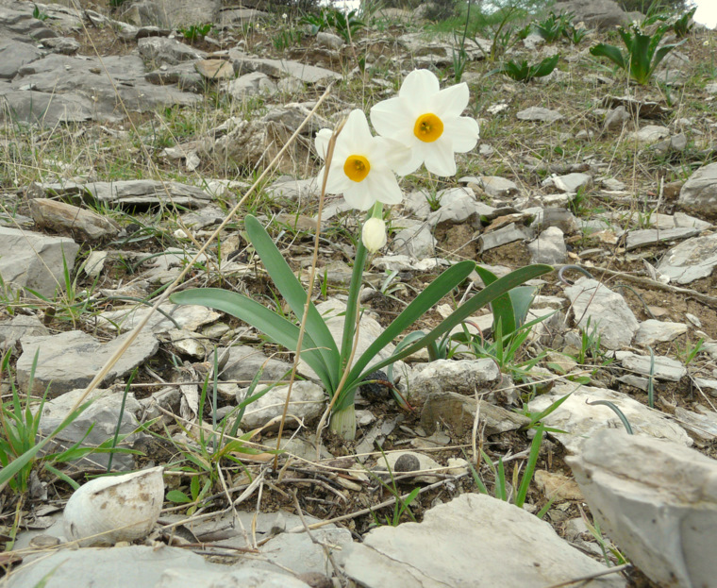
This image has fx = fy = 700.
Query: Give the depth of the long strap-shaped leaf at (x=449, y=323) relative to the camera.
A: 0.487 meters
B: 0.274 meters
Result: B
Query: How far away does the white narcissus flower at (x=427, y=123) sit from the point where this was shot?
A: 0.257 meters
B: 0.374 meters
C: 0.545 meters
Result: A
Query: Which of the two, point (x=266, y=432) or point (x=567, y=308), is further from the camera?
A: point (x=567, y=308)
B: point (x=266, y=432)
Result: A
Query: I'd like the distance from the camera to point (x=432, y=392).
A: 0.570 meters
B: 0.311 meters
Result: B
